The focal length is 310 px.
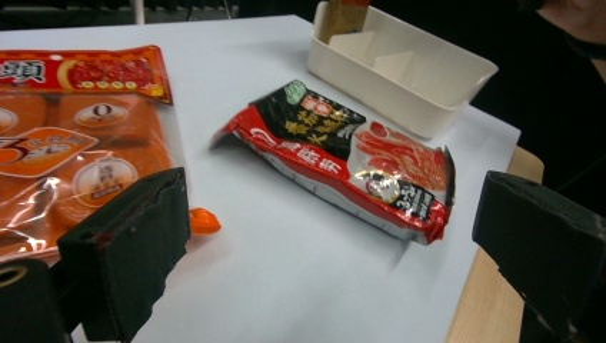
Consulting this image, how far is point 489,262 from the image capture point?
0.275 meters

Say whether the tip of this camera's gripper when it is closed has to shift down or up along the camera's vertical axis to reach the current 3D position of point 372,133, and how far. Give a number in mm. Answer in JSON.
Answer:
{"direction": "up", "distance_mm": 44}

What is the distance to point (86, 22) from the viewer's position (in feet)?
5.561

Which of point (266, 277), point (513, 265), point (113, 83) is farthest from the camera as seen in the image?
point (113, 83)

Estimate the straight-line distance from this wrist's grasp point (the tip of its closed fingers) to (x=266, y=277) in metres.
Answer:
0.107

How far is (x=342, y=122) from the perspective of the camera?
33.1 cm

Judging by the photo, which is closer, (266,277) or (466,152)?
(266,277)

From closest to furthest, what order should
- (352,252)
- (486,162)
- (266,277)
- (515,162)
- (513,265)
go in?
1. (513,265)
2. (266,277)
3. (352,252)
4. (486,162)
5. (515,162)

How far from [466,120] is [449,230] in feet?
0.924

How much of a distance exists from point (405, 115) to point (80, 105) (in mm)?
337

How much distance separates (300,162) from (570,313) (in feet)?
0.651

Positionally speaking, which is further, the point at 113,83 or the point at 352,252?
the point at 113,83

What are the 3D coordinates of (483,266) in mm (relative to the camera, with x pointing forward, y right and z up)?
(268, 159, -83)

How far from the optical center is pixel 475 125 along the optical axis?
0.487 meters

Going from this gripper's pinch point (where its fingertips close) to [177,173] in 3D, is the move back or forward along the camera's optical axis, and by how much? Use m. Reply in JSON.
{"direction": "back", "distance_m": 0.027}

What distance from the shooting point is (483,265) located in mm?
270

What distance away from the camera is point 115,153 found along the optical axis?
203 mm

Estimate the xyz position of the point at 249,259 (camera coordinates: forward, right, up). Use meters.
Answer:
(0.201, -0.034, -0.057)

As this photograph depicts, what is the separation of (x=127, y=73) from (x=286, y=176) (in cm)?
19.1

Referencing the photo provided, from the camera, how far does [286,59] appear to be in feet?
1.563

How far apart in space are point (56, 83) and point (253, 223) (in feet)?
0.711

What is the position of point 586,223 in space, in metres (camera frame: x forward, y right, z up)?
(0.062, 0.057, -0.011)

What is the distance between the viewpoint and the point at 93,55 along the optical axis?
30.4 centimetres

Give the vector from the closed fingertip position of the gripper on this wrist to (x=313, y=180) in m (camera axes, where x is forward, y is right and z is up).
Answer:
(0.138, -0.001, -0.001)

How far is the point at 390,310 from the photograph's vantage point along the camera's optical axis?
0.659 ft

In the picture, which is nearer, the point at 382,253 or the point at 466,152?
the point at 382,253

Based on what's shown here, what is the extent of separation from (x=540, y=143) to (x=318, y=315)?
0.747 metres
